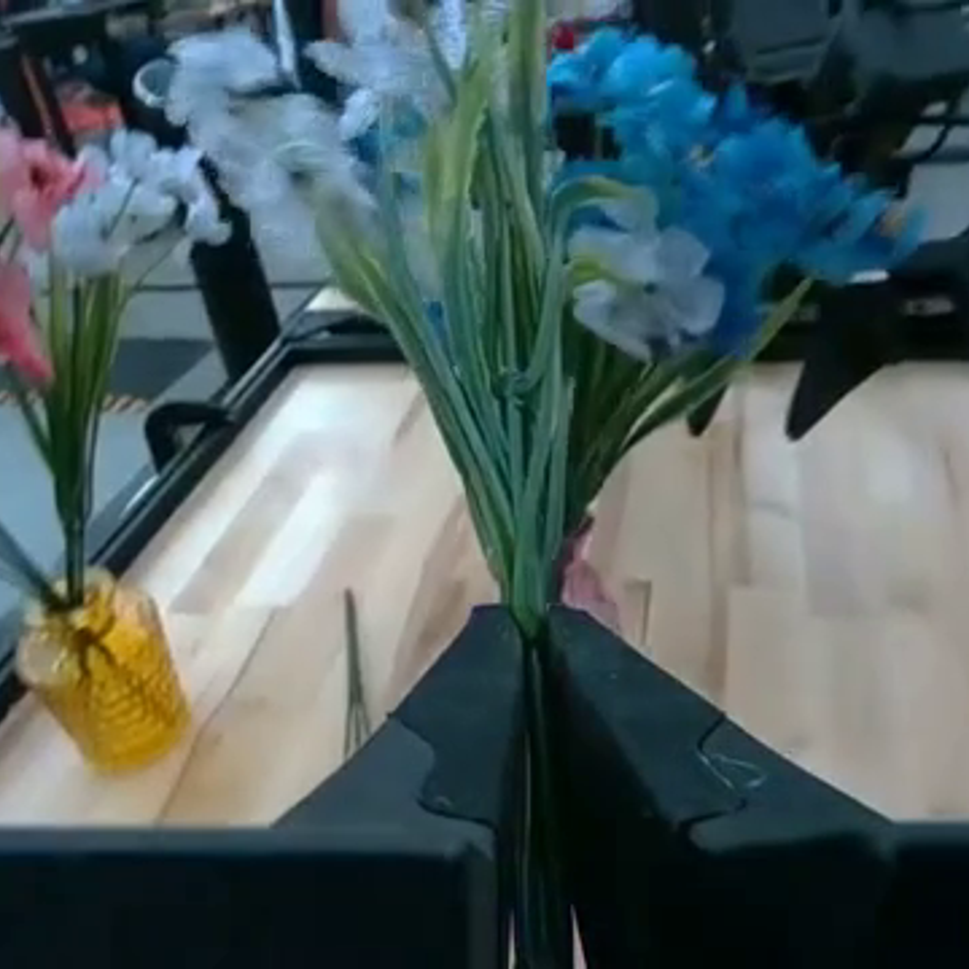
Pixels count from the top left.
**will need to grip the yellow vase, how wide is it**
6.6 cm

